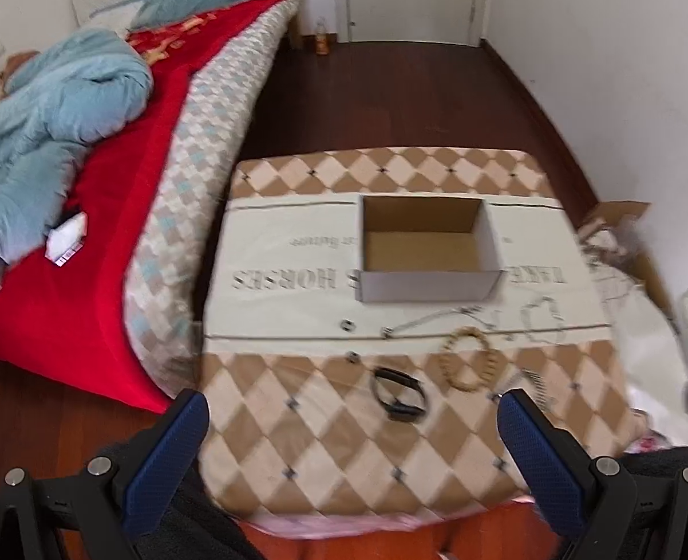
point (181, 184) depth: 0.585 m
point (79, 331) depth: 0.443 m
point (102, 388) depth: 0.565 m
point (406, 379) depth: 0.387 m
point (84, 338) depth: 0.451 m
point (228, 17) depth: 1.111 m
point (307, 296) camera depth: 0.466 m
